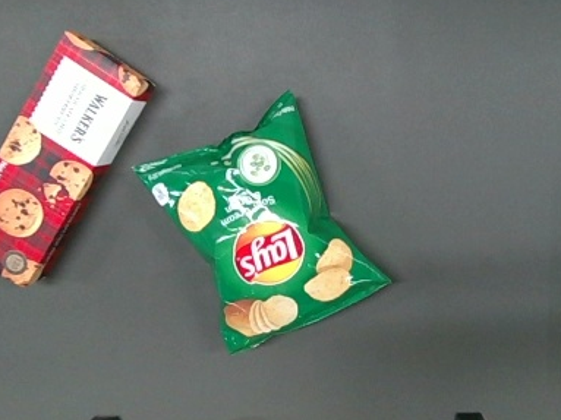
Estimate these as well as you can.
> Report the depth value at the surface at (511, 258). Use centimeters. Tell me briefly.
Looking through the camera, the surface at (511, 258) is about 53.4 cm away.
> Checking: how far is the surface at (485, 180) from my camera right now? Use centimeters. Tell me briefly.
The distance from the camera to the surface at (485, 180) is 52.5 cm.
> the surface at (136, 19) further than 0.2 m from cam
yes
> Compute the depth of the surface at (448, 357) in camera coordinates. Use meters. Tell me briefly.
Along the camera's viewing axis, the surface at (448, 357) is 0.554 m out.
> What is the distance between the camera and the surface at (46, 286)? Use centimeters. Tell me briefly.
The camera sees the surface at (46, 286) at a depth of 57.7 cm.
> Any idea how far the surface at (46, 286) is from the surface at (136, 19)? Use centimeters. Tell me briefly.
The Euclidean distance from the surface at (46, 286) to the surface at (136, 19) measures 27.1 cm.
